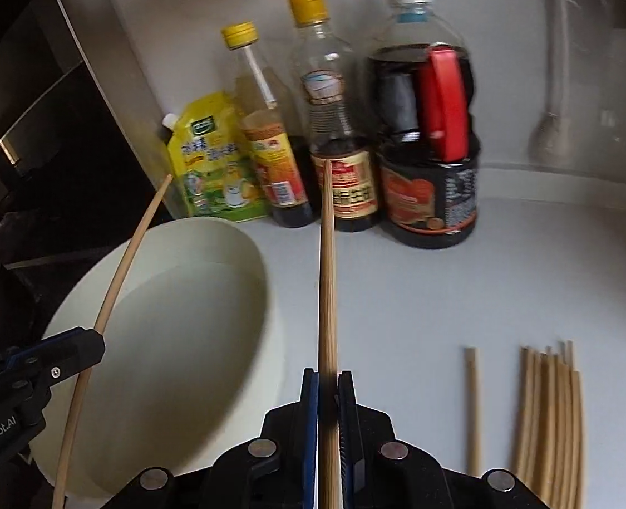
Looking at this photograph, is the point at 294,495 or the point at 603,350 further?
the point at 603,350

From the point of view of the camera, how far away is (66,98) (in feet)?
1.038

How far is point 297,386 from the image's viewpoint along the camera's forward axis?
0.881 feet

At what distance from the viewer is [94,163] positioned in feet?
1.286

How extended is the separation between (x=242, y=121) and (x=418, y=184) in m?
0.189

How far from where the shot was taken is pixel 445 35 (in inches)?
8.48

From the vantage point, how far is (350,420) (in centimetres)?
8.2

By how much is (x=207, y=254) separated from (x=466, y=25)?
1.211 ft

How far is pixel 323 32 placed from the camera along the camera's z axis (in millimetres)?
255

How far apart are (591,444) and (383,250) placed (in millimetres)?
275

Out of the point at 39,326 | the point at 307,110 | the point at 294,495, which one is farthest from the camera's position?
the point at 39,326

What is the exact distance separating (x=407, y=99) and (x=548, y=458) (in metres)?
0.294

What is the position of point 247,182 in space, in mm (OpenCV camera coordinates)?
(-84, -94, 432)

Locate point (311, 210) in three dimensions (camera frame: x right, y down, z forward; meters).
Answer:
(-0.001, -0.052, 0.408)

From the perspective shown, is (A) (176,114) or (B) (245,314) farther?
(A) (176,114)

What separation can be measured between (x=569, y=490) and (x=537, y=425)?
2.33 inches

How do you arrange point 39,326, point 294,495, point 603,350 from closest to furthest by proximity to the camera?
point 294,495, point 603,350, point 39,326

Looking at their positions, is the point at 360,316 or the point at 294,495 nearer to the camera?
the point at 294,495

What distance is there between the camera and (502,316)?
0.867 ft

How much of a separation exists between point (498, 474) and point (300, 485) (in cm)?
4.5

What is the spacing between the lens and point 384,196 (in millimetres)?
344

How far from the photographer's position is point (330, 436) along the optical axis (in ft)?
0.341

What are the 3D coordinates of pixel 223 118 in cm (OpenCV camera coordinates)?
(-11.2, -17.4, 40.0)
